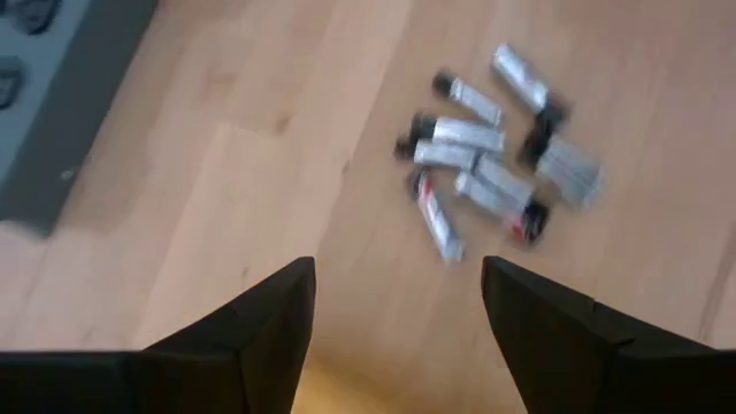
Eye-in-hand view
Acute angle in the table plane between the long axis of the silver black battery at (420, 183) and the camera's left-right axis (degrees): 67
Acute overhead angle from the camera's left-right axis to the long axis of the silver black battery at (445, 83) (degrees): 41
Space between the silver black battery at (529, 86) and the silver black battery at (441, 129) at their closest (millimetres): 17
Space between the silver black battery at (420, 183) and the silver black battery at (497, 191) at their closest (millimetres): 9
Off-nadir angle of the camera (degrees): 14
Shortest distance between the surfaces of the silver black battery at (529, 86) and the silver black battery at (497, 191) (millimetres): 32
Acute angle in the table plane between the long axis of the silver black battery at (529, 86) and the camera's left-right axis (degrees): 56
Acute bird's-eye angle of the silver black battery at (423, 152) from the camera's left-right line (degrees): 15
